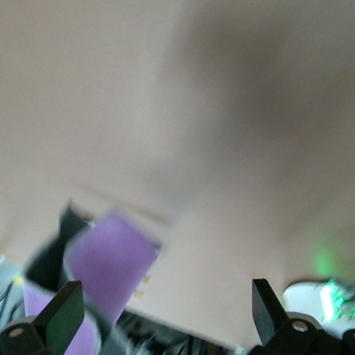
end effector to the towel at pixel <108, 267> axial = 10.8cm
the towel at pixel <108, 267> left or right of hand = left
